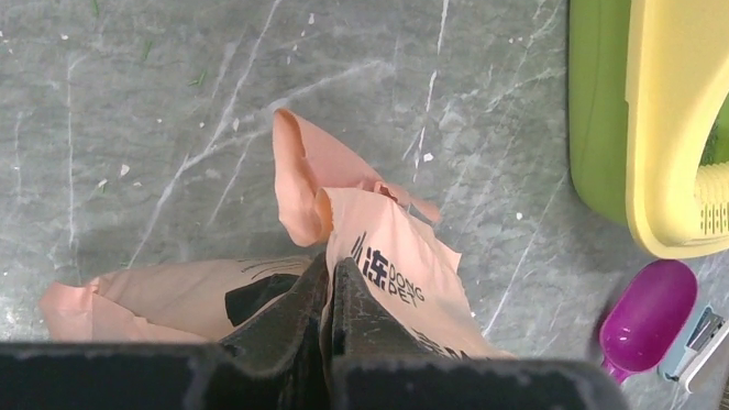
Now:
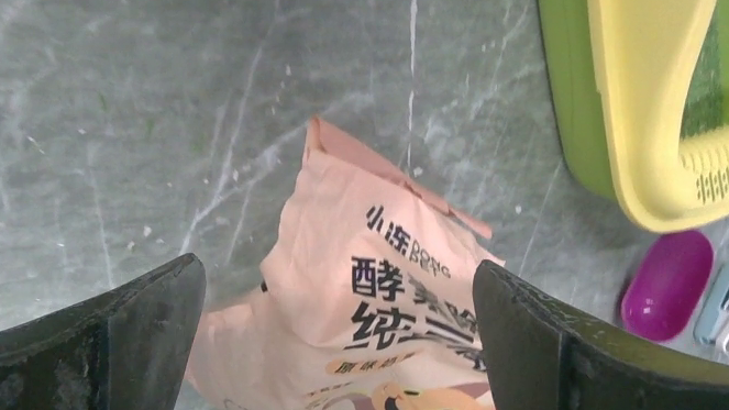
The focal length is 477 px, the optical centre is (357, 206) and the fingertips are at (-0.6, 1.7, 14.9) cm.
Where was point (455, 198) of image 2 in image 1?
[460, 193]
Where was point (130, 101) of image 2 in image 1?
[128, 14]
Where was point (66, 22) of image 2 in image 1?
out of view
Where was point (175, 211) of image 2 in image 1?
[161, 153]
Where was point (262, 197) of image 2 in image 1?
[261, 154]
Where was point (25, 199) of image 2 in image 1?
out of view
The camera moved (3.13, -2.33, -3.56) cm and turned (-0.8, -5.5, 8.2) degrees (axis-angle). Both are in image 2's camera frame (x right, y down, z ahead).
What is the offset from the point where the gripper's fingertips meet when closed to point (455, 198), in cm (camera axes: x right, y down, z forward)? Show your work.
Same point in image 1: (460, 193)
Lens distortion: small
Without the rotation = (460, 193) rotated by (0.8, 5.5, -8.2) degrees = (506, 168)
Disparity in x = 506 - 455 = 51 px
Pixels from centre = 506 - 357 = 149 px
Depth = (focal length * move right - pixels from centre * move ahead) / disparity = (477 * 3.13 - 149 * (-3.56)) / 51 = (1493.01 - (-530.44)) / 51 = 2023.45 / 51 = 39.7 cm
Right of the camera = (x - centre x) * depth / focal length = (455 - 357) * 39.7 / 477 = 8.2 cm
Down from the camera = (y - centre y) * depth / focal length = (198 - 206) * 39.7 / 477 = -0.7 cm
From the fingertips = (right, down, depth) - fingertips = (8.2, -0.7, 39.7) - (-0.6, 1.7, 14.9) = (8.8, -2.4, 24.8) cm
Is that point where the fingertips would close? no
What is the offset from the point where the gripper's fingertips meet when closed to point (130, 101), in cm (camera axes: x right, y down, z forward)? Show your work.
Same point in image 1: (128, 14)
Lens distortion: small
Without the rotation = (128, 14) rotated by (0.8, 5.5, -8.2) degrees = (157, 45)
Disparity in y = 45 - 101 = -56 px
Pixels from centre = 45 - 206 = -161 px
Depth = (focal length * move down - pixels from centre * move ahead) / disparity = (477 * (-2.33) - (-161) * (-3.56)) / (-56) = (-1111.41 - 573.16) / (-56) = -1684.57 / (-56) = 30.1 cm
Right of the camera ≈ -14.4 cm
Down from the camera ≈ -6.7 cm
From the fingertips = (right, down, depth) - fingertips = (-14.4, -6.7, 30.1) - (-0.6, 1.7, 14.9) = (-13.8, -8.4, 15.2) cm
Is that point where the fingertips would close? no
